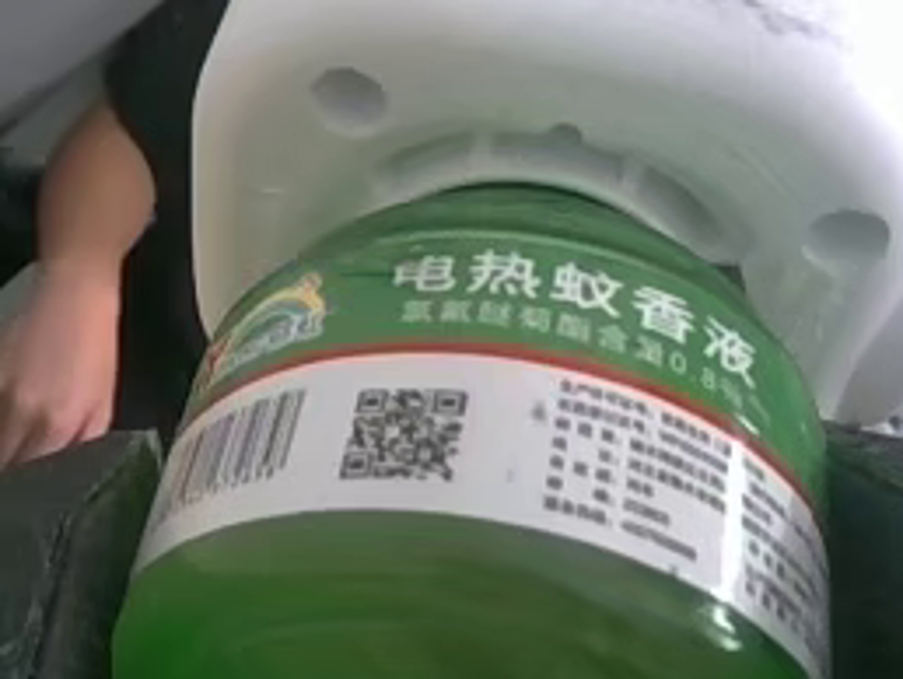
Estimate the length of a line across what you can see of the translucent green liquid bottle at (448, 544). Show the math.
True size ≈ 3.7 cm
Endpoints: (145, 544), (820, 544)
Size in pixels = 820 - 145 = 675 px
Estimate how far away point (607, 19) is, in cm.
8.8
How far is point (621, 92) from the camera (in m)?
0.089
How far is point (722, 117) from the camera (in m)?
0.089
